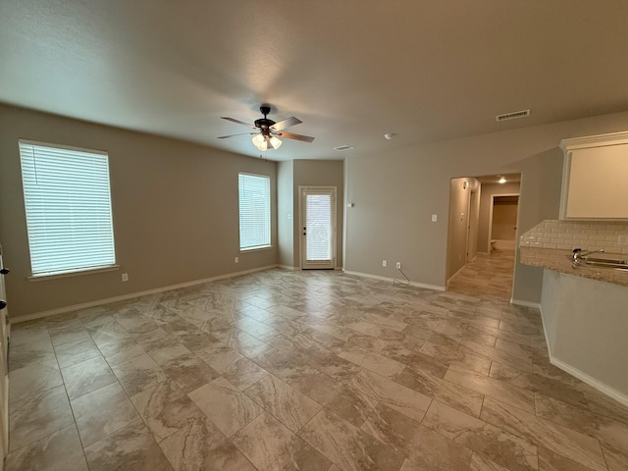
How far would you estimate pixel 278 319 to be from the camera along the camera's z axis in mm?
3312

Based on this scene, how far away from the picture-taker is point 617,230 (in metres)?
3.05

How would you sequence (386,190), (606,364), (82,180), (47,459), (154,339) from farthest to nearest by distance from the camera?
(386,190)
(82,180)
(154,339)
(606,364)
(47,459)

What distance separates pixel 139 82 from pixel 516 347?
475cm

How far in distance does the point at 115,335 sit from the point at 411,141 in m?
5.17

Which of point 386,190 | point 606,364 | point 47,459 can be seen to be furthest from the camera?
point 386,190

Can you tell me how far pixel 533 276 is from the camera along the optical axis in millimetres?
3746

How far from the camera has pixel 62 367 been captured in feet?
7.51

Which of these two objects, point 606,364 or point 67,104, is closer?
point 606,364

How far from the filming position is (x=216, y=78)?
240 cm

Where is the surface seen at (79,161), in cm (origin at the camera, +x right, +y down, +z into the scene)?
(-334, -106, 355)

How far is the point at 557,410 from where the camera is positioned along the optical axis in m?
1.79

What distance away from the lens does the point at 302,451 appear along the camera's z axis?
4.86 ft

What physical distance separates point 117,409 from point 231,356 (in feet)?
2.95

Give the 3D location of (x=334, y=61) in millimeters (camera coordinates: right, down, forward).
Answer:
(171, -1484, 2117)

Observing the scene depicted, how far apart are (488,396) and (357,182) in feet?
14.2

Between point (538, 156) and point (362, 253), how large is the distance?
3.31 meters

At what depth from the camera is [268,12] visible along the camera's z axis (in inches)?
64.1

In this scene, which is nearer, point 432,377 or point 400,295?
point 432,377

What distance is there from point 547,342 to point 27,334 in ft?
19.2

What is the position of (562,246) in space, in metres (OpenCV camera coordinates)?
(3.44, 0.16, 3.44)

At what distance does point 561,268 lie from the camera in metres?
2.25

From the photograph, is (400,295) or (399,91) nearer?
(399,91)
